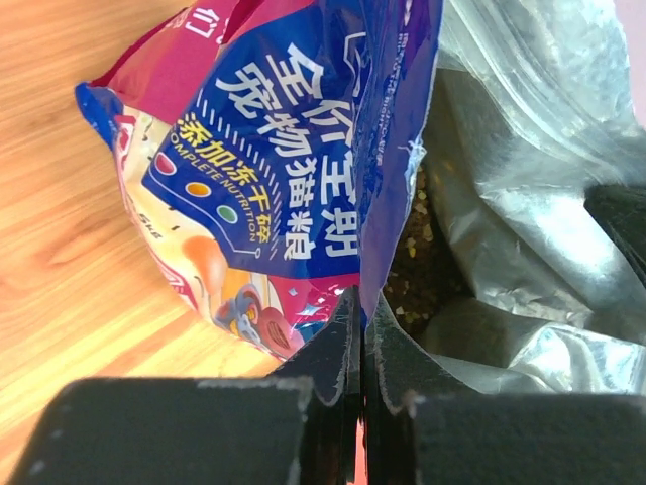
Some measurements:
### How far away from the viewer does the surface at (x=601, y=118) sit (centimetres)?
15.6 cm.

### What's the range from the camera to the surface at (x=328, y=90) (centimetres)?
15.6 cm.

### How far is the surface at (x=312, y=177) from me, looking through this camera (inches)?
6.7 in.

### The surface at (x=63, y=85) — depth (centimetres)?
31.2 cm.

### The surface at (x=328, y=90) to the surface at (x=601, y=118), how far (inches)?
4.1 in.

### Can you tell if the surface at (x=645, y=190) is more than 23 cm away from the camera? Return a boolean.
False

